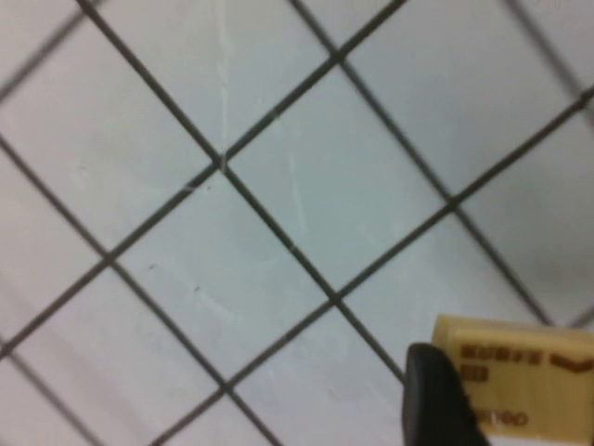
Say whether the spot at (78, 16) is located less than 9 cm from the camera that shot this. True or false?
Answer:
false
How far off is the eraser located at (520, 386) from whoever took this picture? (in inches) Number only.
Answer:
4.1
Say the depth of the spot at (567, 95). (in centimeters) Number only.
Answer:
14.6
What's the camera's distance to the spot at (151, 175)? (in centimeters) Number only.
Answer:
15.1
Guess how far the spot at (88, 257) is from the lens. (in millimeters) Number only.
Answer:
155
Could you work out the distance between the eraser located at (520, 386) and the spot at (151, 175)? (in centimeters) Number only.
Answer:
10.2
